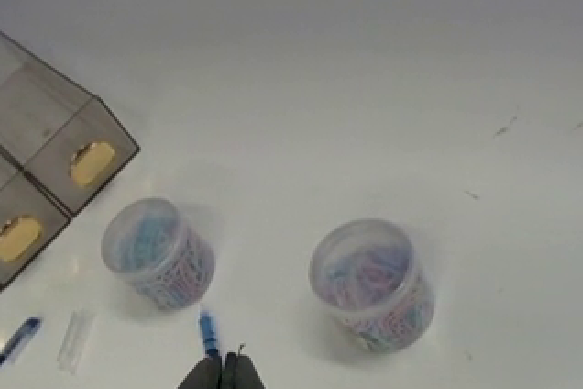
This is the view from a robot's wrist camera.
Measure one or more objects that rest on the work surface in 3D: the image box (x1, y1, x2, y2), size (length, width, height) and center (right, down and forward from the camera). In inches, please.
1. clear plastic cup: [310, 220, 434, 352]; [2.4, 2.2, 2.1]; [1.9, 2.1, 16.0] in
2. clear plastic cup: [101, 198, 214, 310]; [2.4, 2.2, 1.9]; [-3.4, 1.7, 18.9] in

